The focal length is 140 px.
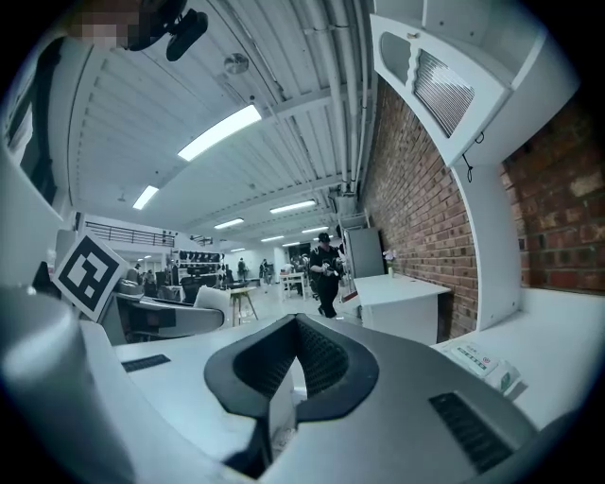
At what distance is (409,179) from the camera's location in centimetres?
100.0

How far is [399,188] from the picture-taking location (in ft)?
4.066

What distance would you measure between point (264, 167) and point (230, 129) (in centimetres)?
123.8

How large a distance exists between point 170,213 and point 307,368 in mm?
4948

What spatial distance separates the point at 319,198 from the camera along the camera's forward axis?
3.711 metres

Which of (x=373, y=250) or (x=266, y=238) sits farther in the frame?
(x=266, y=238)

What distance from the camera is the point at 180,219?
369.5 cm

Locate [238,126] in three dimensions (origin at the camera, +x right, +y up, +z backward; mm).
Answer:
(-670, 1247, -1192)

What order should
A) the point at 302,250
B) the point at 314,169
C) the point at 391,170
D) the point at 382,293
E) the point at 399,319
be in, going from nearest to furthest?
1. the point at 399,319
2. the point at 382,293
3. the point at 391,170
4. the point at 314,169
5. the point at 302,250

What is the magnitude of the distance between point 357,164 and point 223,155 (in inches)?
85.97

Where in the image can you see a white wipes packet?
[485, 366]

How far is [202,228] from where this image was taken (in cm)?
397.6

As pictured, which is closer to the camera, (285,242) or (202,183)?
(202,183)

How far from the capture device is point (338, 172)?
2.878 meters

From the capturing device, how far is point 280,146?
1.993m

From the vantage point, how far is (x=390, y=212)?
160.6 cm

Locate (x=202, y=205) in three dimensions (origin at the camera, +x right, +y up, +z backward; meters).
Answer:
(-2.609, 0.996, -3.261)

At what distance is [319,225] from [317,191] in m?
0.953
